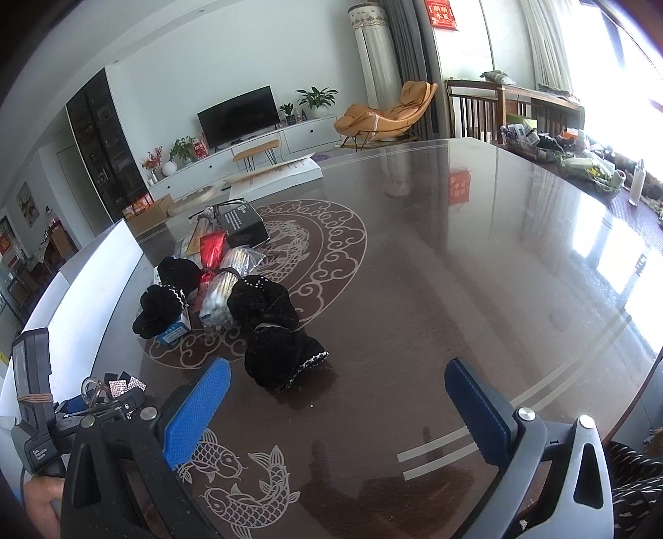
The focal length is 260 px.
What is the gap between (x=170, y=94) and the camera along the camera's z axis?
1.885 m

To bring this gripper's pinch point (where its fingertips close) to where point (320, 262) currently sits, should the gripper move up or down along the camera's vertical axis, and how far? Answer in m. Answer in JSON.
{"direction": "up", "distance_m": 0.061}

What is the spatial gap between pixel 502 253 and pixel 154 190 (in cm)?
341.3

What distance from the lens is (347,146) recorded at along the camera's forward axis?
2.272m

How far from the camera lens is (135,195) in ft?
7.798

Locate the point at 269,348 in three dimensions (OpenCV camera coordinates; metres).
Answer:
(-0.047, 0.045, 0.173)

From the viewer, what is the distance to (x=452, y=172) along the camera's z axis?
0.415 m

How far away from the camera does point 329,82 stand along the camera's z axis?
7.353 ft

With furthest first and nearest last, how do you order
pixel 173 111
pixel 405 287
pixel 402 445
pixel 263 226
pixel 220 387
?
pixel 173 111, pixel 263 226, pixel 405 287, pixel 402 445, pixel 220 387

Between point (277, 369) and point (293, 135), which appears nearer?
point (277, 369)

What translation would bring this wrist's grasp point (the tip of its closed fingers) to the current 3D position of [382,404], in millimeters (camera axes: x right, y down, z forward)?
(31, 46, 31)

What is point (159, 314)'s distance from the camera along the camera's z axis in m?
0.205

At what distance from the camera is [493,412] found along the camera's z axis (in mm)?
66

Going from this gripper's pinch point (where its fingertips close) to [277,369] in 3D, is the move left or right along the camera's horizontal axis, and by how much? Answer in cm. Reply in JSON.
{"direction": "left", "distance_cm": 4.1}

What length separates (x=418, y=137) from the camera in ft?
7.468

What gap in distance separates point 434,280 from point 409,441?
5.89 inches

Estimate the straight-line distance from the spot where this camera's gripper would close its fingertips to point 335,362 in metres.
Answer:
0.068

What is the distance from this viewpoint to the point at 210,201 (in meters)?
0.587

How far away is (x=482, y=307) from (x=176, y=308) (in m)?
0.293

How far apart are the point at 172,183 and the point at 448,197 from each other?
3146 mm

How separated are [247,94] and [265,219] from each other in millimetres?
2781

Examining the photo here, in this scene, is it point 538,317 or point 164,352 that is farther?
point 164,352

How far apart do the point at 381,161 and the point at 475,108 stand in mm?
1909

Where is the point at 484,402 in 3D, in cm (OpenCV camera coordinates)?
(5.2, 4.1, 7.1)

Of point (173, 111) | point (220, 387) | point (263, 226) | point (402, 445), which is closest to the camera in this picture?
point (220, 387)

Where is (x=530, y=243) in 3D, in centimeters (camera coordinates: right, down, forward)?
(23.7, -5.0, 24.0)

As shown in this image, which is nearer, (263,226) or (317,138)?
(263,226)
